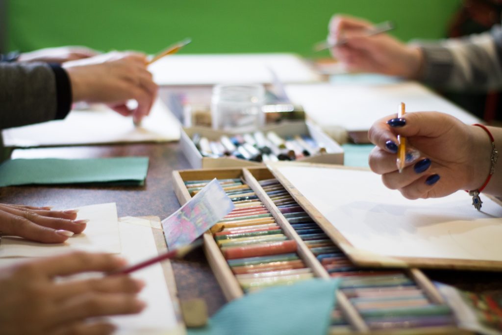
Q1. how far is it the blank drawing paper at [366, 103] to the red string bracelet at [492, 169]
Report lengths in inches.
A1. approximately 19.6in

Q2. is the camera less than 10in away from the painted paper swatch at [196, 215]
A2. no

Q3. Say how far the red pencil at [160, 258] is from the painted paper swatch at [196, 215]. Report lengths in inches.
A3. approximately 5.6in

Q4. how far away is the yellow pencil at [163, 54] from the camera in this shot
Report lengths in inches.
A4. approximately 48.0in

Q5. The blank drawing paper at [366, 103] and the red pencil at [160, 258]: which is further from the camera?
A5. the blank drawing paper

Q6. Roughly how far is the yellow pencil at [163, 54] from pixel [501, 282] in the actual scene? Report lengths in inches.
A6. approximately 25.0in

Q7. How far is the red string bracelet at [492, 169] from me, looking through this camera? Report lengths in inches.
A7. approximately 35.2in

